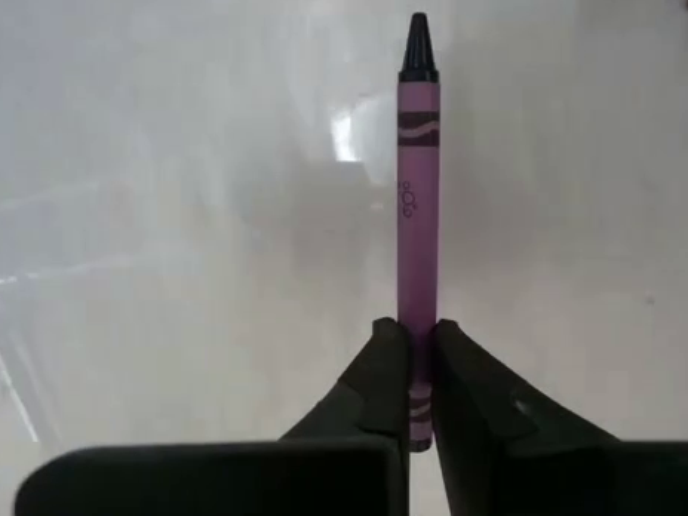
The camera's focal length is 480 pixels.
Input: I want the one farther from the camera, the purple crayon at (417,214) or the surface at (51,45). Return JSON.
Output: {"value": "surface at (51,45)"}
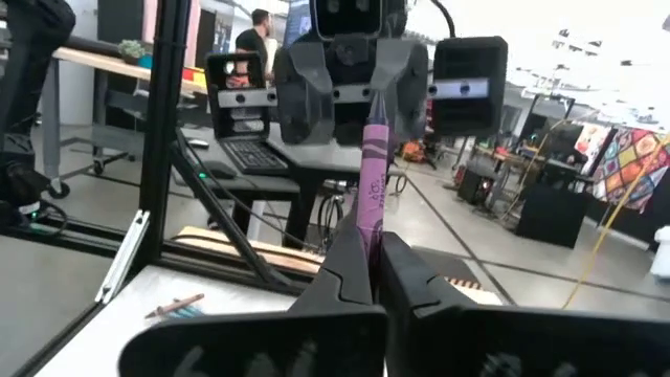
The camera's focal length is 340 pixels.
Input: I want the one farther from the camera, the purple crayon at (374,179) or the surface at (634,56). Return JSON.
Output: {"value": "surface at (634,56)"}
